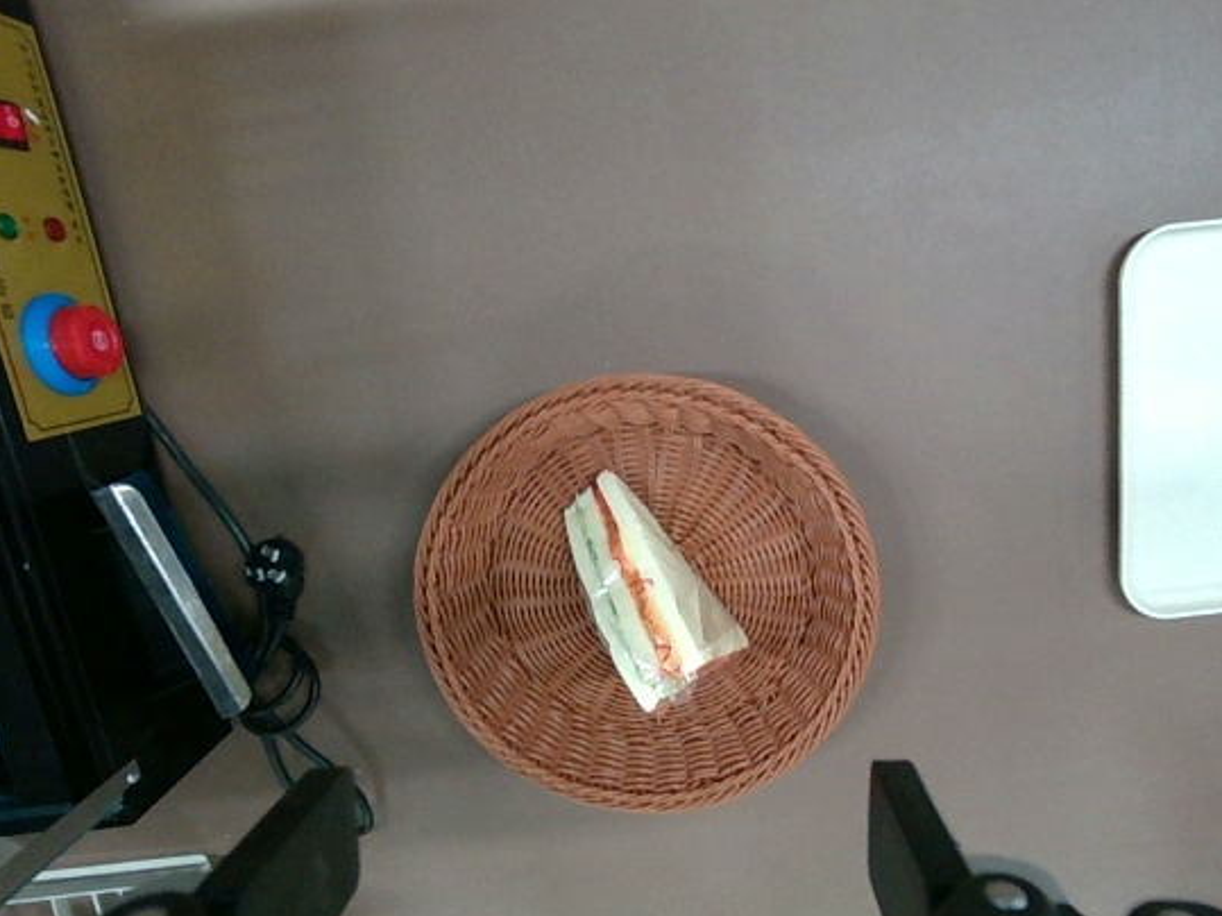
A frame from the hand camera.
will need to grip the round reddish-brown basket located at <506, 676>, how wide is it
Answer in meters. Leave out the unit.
0.292
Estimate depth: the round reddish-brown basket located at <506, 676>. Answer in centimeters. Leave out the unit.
59.9
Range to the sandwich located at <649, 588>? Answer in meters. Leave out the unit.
0.511
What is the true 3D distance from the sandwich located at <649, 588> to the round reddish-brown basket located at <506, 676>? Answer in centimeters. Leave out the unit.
15.5
